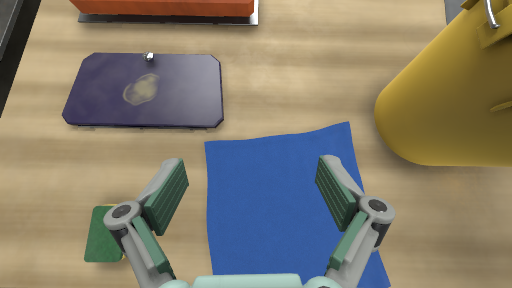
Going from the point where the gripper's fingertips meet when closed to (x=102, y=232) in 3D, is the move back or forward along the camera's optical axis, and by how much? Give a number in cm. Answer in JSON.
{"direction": "forward", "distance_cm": 19.3}

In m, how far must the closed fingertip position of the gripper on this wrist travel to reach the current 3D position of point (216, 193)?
0.261

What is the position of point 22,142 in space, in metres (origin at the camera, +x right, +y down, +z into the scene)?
(-0.511, -0.003, 0.396)

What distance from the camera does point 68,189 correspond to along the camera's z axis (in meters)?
0.375

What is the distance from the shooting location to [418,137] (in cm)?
30.9

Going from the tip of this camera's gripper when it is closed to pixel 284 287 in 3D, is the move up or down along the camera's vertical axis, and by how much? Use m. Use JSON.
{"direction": "down", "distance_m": 0.021}

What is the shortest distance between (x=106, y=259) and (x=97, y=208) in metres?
0.091

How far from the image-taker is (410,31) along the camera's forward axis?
0.462 meters

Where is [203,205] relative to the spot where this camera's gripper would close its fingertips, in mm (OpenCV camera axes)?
(-104, 106, 234)

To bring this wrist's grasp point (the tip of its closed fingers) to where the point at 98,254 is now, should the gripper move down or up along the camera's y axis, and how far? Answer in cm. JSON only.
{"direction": "down", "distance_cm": 17.6}

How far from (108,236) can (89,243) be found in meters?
0.034

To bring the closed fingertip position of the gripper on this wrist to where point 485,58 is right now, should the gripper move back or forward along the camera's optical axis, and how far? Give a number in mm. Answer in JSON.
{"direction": "forward", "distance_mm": 56}

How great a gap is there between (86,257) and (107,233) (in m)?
0.049

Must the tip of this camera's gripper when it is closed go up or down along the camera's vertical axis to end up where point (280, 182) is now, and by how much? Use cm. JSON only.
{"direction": "down", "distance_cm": 6.1}

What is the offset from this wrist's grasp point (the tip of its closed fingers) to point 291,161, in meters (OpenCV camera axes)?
(0.078, 0.018, 0.249)

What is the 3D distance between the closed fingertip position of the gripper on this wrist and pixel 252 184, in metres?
0.248

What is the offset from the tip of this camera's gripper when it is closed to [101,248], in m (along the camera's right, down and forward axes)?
(-0.271, 0.166, 0.187)

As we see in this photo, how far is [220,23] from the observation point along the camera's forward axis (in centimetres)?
46.0

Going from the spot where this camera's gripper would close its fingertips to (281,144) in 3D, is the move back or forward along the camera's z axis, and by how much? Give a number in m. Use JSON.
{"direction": "forward", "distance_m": 0.258}

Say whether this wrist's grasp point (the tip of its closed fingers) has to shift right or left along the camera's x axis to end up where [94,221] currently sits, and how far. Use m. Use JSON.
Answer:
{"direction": "left", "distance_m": 0.292}
